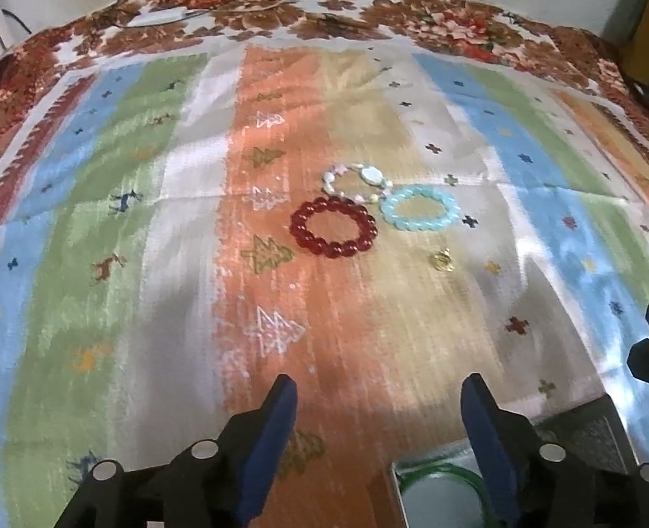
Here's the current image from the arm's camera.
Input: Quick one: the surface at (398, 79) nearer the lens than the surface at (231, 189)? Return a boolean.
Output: false
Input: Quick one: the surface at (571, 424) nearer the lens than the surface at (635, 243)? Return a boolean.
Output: true
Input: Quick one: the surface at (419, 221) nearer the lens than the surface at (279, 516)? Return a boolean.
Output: false
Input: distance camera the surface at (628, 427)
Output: I'd say 19.7 centimeters.
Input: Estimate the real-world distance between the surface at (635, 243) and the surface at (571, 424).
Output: 36.5 centimeters
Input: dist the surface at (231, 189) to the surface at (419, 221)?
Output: 17.9 centimeters or so.
